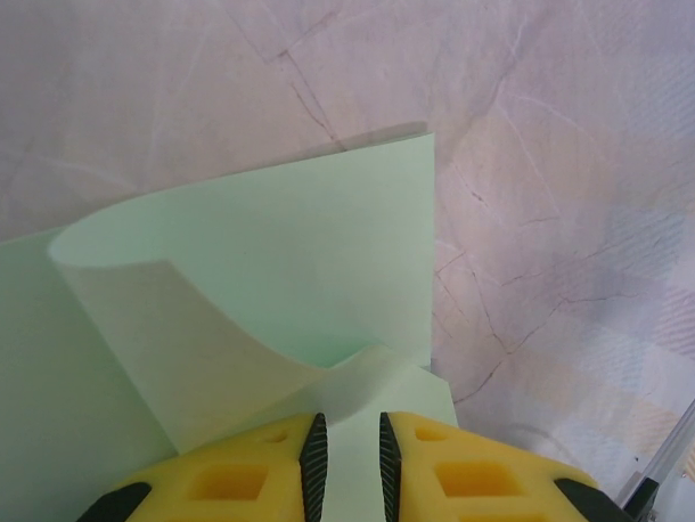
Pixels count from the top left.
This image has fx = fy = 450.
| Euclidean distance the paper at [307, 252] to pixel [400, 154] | 3 centimeters |
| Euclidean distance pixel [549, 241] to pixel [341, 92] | 9 centimeters |
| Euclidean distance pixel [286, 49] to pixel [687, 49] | 18 centimeters |
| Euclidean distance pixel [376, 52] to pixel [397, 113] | 1 centimeter |
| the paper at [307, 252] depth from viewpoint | 8 centimeters |
